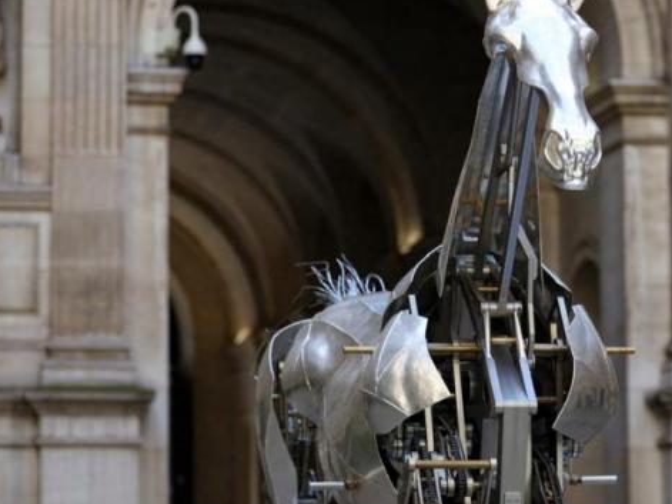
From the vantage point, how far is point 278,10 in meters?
39.1

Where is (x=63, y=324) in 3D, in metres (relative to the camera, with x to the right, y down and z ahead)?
(-2.83, 0.76, 27.44)

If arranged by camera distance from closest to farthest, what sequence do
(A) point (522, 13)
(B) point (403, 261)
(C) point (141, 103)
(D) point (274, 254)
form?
(A) point (522, 13)
(C) point (141, 103)
(B) point (403, 261)
(D) point (274, 254)

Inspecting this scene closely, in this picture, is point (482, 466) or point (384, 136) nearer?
point (482, 466)

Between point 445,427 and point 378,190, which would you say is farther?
point 378,190

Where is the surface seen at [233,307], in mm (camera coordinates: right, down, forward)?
(-2082, 1128, 53412)

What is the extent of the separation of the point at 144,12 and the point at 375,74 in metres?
11.3

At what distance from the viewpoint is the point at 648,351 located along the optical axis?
2869 centimetres

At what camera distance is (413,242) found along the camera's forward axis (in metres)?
39.0

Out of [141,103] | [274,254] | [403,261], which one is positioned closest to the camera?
[141,103]

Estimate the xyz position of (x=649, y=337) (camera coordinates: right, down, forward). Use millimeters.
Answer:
(3439, 938, 28755)

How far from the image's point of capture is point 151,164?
28132 mm

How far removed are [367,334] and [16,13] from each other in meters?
9.16

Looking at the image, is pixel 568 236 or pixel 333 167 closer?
pixel 568 236

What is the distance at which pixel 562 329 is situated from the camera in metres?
17.6

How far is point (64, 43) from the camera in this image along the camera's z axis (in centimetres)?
2781

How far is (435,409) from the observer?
17.5m

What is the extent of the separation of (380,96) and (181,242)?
612 inches

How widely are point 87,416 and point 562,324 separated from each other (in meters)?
10.5

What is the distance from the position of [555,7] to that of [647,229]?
1292cm

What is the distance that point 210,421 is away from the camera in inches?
2140

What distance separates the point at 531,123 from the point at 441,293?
5.93ft

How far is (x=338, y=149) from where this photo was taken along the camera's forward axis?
4291 cm
